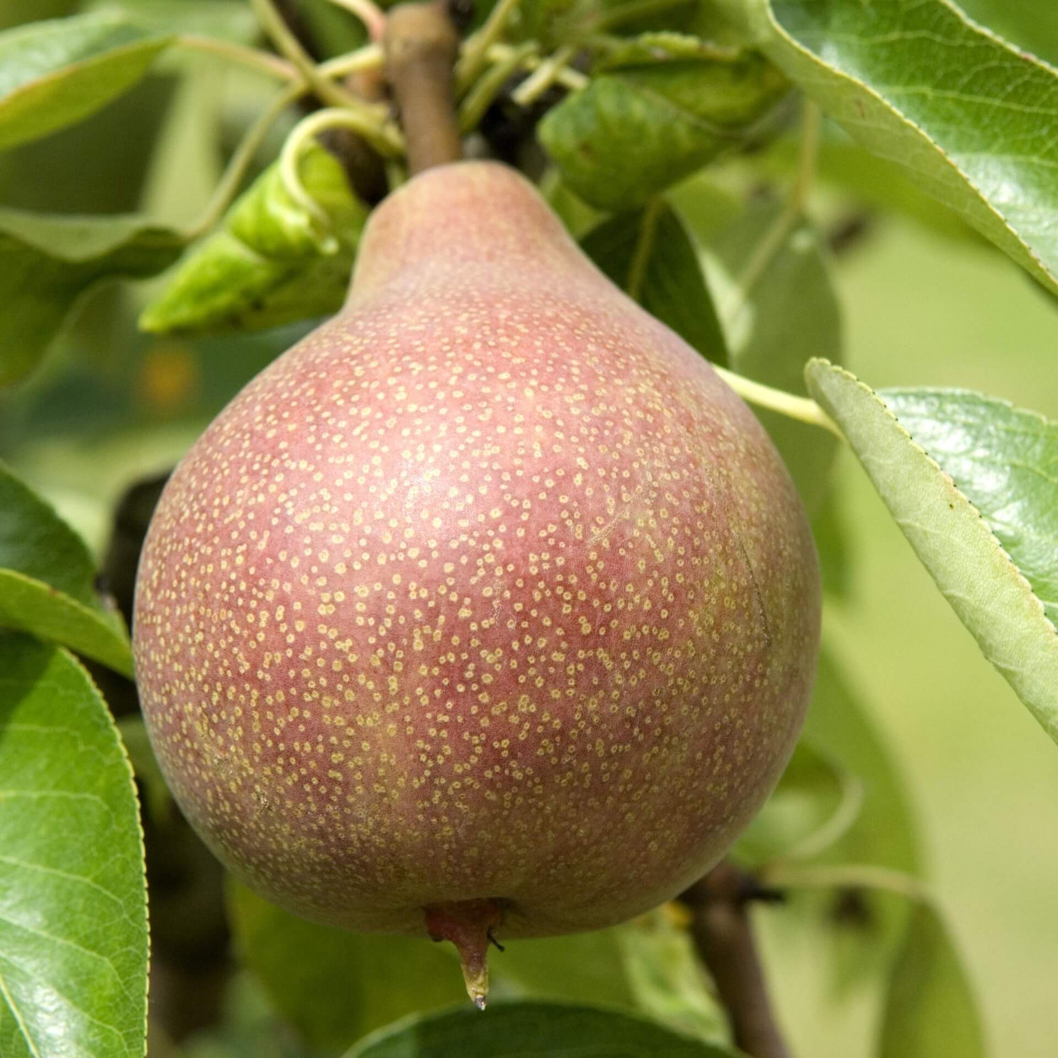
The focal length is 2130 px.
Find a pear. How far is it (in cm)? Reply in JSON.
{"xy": [477, 594], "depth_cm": 20.5}
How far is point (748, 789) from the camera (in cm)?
22.1
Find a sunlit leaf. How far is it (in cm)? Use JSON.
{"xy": [656, 120], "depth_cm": 25.7}
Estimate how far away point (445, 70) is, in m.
0.274
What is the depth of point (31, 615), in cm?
24.3
